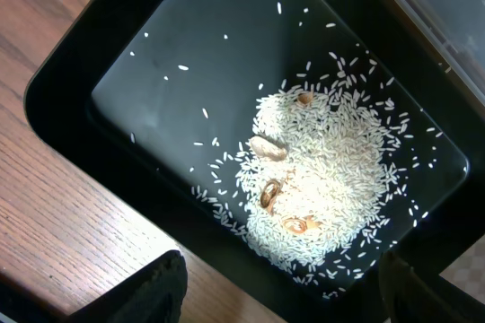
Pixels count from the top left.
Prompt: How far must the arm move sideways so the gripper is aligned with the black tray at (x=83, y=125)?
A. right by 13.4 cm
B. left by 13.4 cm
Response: B

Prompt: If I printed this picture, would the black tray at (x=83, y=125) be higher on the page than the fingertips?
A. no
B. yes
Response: B

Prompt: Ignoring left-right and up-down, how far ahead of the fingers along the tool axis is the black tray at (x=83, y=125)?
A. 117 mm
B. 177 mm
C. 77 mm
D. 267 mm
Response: A

